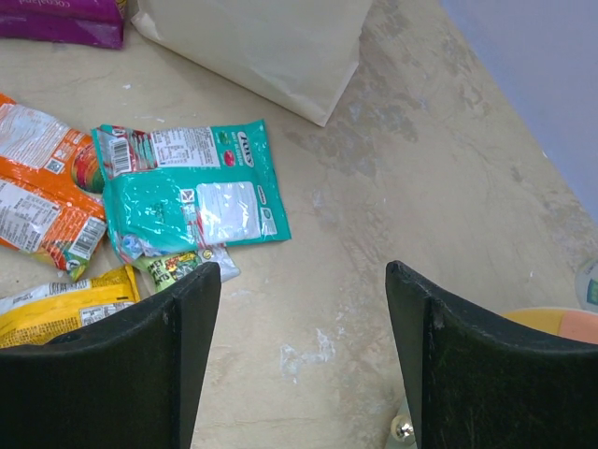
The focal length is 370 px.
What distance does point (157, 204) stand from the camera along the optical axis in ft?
1.093

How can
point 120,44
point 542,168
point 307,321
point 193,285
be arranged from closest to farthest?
point 193,285
point 307,321
point 120,44
point 542,168

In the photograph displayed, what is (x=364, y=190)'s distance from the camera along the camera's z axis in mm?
434

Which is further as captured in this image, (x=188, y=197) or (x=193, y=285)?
(x=188, y=197)

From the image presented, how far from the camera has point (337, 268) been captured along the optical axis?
39.7 centimetres

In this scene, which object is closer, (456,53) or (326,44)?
(326,44)

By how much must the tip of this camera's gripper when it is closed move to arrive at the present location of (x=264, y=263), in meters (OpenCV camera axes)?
(-0.041, 0.019, 0.230)

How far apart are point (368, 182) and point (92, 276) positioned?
308mm

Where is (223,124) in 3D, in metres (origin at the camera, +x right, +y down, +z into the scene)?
(-0.093, -0.119, 0.416)

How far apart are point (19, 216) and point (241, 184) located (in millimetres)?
192

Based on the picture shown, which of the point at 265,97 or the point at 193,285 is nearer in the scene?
the point at 193,285

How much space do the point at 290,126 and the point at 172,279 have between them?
220mm

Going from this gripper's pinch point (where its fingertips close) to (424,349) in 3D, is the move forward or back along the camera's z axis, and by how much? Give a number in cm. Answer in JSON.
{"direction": "back", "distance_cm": 4.7}

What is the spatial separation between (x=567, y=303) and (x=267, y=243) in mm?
381

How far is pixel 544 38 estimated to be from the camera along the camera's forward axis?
1.560 ft

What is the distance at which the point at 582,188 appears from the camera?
1.663 ft

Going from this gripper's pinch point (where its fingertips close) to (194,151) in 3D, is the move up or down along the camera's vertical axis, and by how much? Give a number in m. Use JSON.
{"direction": "up", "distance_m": 0.093}

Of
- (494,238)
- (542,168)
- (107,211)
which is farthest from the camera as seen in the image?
(542,168)

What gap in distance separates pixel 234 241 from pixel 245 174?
0.072m

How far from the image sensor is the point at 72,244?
318mm

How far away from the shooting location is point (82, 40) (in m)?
0.399

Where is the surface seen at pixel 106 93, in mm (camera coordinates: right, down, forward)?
(-217, -148, 395)

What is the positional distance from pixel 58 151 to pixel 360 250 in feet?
1.016

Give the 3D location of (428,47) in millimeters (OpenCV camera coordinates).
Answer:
(180, -266, 531)

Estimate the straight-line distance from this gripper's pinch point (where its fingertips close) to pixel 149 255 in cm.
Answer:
23.0

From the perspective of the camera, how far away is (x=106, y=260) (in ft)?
1.130

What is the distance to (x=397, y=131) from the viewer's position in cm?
47.1
